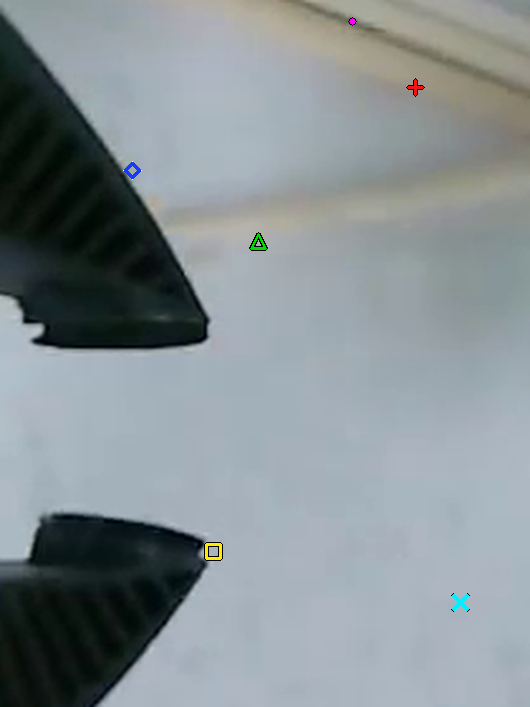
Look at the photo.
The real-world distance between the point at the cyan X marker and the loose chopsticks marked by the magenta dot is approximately 10.0 cm.
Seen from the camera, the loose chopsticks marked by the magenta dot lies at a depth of 19.6 cm.
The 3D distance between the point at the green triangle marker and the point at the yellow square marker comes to 5.3 cm.
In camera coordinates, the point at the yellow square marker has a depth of 19.3 cm.
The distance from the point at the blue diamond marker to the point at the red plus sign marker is 5.0 cm.
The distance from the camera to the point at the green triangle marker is 19.6 cm.
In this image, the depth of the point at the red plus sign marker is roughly 19.5 cm.
